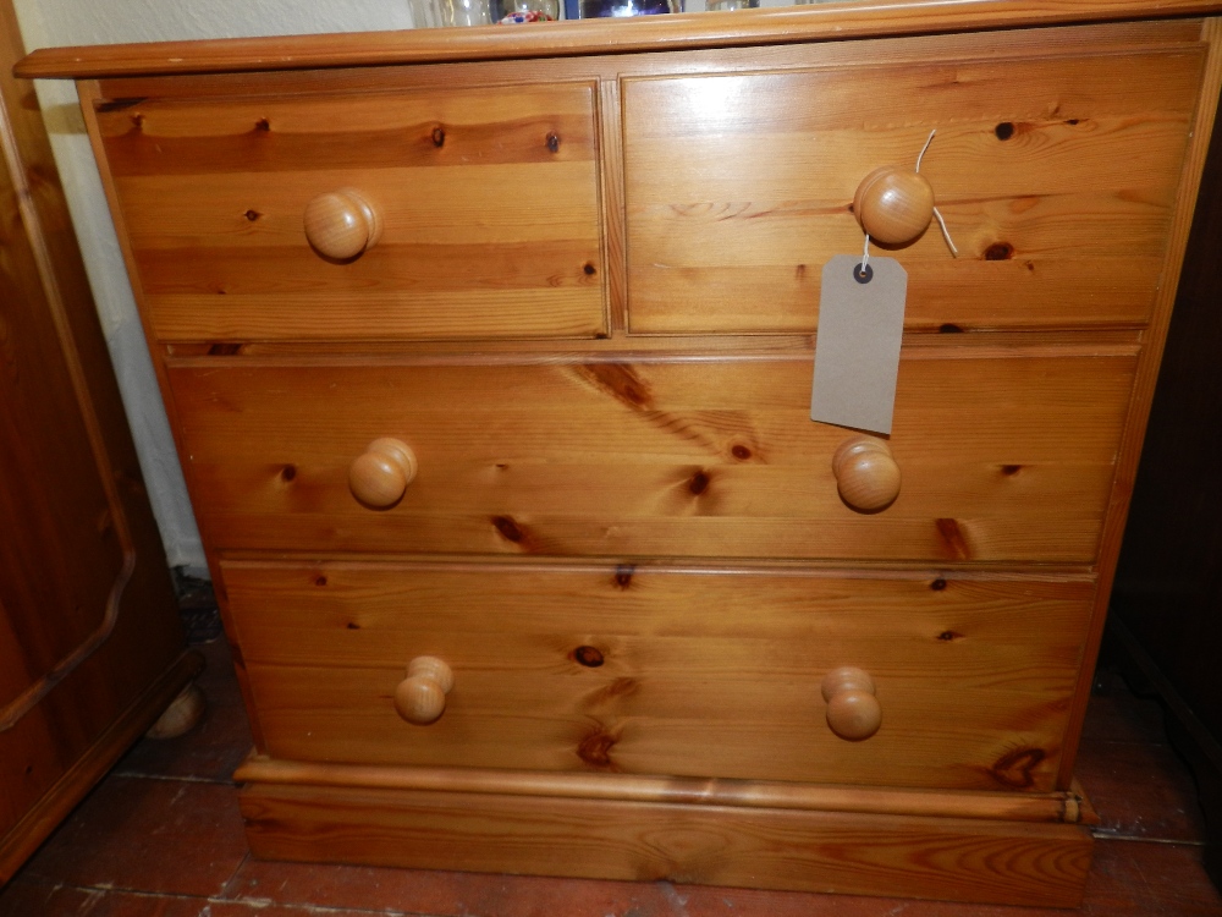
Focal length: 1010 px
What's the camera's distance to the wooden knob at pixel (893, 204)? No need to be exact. 64 cm
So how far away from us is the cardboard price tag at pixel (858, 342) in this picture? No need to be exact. 70 cm
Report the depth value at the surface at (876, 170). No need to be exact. 66 cm
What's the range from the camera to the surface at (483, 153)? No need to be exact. 69 cm
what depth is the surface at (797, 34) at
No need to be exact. 63 cm
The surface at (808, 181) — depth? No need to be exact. 67 cm
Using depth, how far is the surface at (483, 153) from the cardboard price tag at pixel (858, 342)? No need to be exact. 29 cm
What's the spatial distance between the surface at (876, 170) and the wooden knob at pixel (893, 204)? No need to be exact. 4 cm
